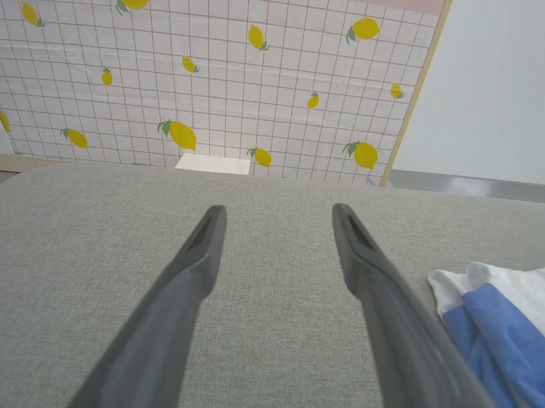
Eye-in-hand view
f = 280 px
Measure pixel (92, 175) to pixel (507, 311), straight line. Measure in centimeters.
46.3 centimeters.
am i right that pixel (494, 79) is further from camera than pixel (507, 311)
Yes.
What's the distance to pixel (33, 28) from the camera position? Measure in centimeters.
68.6 centimeters.
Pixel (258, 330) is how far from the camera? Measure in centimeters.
20.7 centimeters.
